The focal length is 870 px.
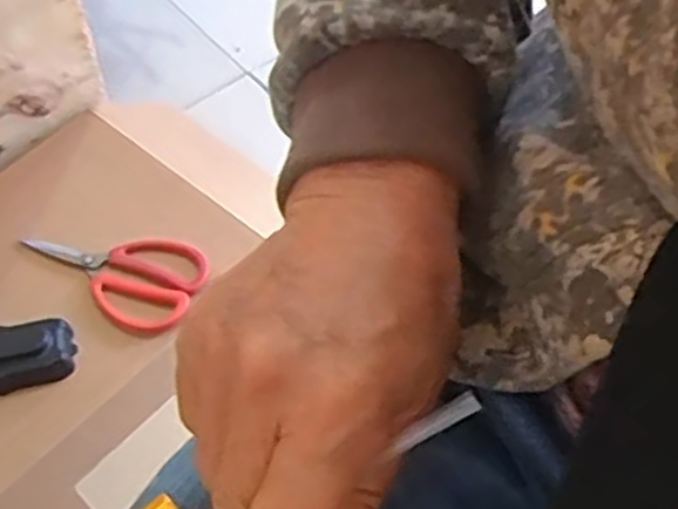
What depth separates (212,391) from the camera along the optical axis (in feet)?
0.791

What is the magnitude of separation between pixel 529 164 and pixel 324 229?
0.222 feet

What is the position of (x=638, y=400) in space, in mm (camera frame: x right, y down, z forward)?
(78, 38, 231)

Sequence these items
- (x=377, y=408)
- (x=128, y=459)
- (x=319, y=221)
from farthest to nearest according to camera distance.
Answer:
(x=128, y=459), (x=319, y=221), (x=377, y=408)

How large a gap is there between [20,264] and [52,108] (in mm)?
159

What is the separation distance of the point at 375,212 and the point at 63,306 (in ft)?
1.567

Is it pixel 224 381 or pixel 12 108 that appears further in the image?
pixel 12 108

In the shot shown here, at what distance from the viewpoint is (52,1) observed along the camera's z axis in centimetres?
71.2

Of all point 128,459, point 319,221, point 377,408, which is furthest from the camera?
point 128,459

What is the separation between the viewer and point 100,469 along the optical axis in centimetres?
62.8

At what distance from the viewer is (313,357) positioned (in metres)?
0.229

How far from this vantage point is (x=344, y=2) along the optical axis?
290mm

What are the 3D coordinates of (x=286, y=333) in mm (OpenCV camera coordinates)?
(-14, 21, 234)

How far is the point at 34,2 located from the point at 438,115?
524 millimetres

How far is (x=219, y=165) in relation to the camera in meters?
0.896

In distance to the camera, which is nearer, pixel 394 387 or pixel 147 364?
pixel 394 387

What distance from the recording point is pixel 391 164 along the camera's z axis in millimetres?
274

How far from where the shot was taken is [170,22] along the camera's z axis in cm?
109.6

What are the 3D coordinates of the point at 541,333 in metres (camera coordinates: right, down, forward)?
(0.061, 0.024, 0.270)

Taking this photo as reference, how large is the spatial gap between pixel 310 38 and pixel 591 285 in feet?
0.397

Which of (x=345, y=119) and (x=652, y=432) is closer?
(x=652, y=432)

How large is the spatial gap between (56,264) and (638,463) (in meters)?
0.581

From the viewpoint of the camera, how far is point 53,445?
2.004 ft
